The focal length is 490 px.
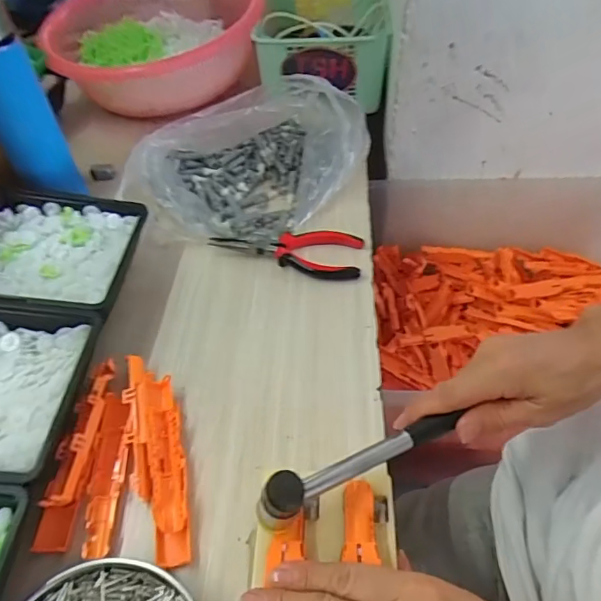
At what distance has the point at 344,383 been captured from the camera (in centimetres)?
41.9

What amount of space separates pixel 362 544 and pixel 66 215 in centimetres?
41.1

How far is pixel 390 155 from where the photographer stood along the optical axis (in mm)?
679

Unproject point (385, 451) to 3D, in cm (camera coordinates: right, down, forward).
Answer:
(5.6, 9.9, 32.0)

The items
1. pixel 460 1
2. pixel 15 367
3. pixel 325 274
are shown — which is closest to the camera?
pixel 15 367

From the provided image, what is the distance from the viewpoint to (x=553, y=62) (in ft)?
1.91

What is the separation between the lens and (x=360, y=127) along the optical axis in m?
0.58

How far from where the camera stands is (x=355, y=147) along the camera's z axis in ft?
1.89

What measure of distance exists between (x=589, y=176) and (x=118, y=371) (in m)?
0.67

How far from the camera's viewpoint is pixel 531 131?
0.65 meters

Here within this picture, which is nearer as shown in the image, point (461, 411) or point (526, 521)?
point (461, 411)

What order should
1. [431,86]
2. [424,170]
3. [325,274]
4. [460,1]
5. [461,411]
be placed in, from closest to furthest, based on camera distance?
1. [461,411]
2. [325,274]
3. [460,1]
4. [431,86]
5. [424,170]

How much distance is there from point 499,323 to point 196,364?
50.9 centimetres

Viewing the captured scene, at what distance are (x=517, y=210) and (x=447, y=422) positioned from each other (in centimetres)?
50.3

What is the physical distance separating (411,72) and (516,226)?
29.4 cm

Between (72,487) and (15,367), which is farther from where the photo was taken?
(15,367)

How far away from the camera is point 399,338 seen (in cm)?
73.4

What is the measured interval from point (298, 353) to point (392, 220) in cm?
36.8

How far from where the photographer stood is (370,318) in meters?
0.46

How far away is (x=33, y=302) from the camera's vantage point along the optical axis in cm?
40.5

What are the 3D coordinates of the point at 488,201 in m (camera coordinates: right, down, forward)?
(0.278, -0.147, 0.720)

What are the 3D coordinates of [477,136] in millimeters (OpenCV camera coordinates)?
(238, -221, 656)

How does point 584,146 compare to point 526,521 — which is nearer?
point 526,521
